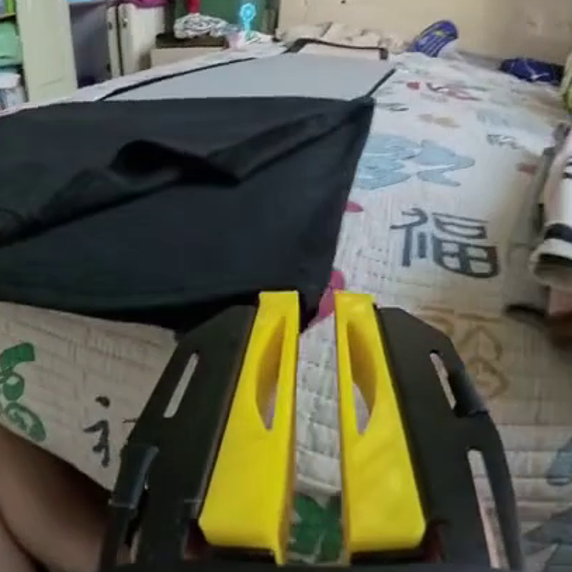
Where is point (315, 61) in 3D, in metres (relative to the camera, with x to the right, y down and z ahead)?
(0.120, -1.020, 1.635)

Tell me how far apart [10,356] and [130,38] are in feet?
11.408

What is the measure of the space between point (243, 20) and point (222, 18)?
0.225 metres

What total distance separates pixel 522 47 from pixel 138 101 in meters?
3.138

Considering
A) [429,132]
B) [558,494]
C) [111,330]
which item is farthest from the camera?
[429,132]

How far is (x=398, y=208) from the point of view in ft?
1.484

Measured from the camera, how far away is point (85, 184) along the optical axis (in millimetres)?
372

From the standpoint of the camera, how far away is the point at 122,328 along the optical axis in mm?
330

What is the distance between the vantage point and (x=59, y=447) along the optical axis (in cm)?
37.9

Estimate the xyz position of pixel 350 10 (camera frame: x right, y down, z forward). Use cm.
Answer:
(49.2, -227.4, 279.6)

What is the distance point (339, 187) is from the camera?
45.0 centimetres

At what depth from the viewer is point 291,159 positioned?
1.608ft

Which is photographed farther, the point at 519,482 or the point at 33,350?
the point at 33,350

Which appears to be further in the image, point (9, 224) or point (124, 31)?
point (124, 31)

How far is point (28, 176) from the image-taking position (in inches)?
17.81

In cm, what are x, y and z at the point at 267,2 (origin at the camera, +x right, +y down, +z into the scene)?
(-19.4, -243.3, 291.9)

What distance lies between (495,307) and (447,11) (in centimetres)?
330.0

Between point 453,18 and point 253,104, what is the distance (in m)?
2.959

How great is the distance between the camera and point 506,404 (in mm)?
255

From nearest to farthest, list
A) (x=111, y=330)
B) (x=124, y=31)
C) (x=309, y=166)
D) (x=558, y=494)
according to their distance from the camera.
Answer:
(x=558, y=494) → (x=111, y=330) → (x=309, y=166) → (x=124, y=31)

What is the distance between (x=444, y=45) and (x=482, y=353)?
3195 mm

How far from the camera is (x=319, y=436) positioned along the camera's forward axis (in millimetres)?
262

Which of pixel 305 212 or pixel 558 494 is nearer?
pixel 558 494
